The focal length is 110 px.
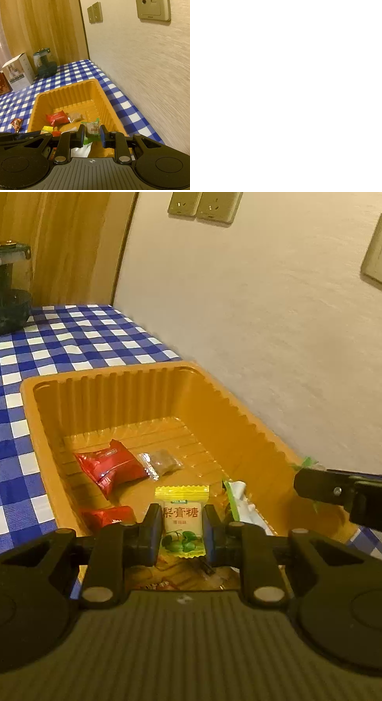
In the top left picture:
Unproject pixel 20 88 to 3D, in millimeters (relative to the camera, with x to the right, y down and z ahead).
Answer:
(-437, -43, 538)

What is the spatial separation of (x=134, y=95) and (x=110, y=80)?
0.599 feet

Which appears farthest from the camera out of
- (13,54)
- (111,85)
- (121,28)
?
(13,54)

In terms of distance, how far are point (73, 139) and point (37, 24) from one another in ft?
2.30

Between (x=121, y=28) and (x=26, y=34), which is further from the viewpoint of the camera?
(x=26, y=34)

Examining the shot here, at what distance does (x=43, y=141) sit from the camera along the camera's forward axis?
0.237ft

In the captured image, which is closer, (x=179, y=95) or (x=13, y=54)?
(x=179, y=95)

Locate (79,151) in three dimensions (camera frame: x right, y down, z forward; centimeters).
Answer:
(-3.2, 11.6, 20.2)

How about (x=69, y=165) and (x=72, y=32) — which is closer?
(x=69, y=165)

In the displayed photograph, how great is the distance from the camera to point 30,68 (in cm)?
58.9

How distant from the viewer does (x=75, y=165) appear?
4.9cm

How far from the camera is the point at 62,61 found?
68.6 centimetres

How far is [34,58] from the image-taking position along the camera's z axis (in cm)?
51.9

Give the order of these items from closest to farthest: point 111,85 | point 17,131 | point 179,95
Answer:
point 179,95
point 17,131
point 111,85

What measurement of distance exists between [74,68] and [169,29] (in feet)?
1.84

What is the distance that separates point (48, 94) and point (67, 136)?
295 mm

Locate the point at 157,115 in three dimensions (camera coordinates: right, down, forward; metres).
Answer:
(0.151, 0.049, 0.232)

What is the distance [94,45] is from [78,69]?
0.537 ft

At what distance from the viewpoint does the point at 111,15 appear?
0.28 metres

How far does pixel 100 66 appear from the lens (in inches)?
21.96

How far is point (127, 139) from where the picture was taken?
0.08 meters

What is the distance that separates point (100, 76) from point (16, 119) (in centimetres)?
40.6

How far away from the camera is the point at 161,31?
14.3 cm
